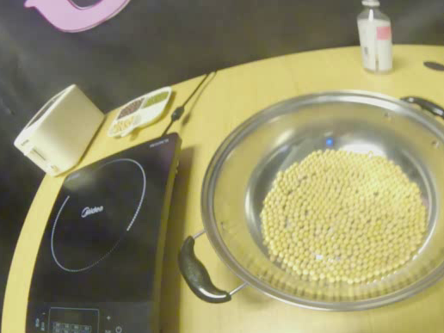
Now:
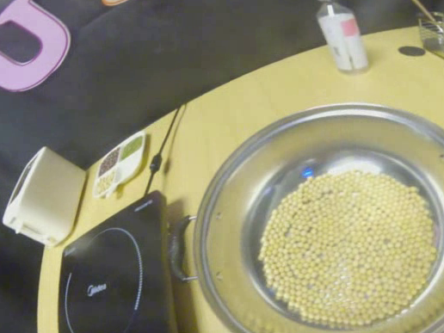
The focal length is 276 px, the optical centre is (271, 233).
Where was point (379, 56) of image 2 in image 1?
[404, 64]
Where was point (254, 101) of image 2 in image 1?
[284, 80]
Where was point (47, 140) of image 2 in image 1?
[78, 80]
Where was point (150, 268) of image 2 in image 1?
[151, 197]
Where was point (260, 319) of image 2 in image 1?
[248, 253]
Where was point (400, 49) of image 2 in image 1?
[425, 62]
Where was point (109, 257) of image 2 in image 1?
[113, 184]
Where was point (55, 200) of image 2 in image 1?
[69, 133]
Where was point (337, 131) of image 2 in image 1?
[356, 114]
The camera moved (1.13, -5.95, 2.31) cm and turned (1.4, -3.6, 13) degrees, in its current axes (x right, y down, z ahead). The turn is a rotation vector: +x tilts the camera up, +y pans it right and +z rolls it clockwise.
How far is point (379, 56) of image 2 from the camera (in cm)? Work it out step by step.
In image 1: (404, 64)
Lens distortion: too large to triangulate
Estimated depth ≈ 41.1 cm
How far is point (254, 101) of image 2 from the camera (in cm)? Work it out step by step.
In image 1: (284, 80)
Lens distortion: too large to triangulate
Estimated depth ≈ 47.2 cm
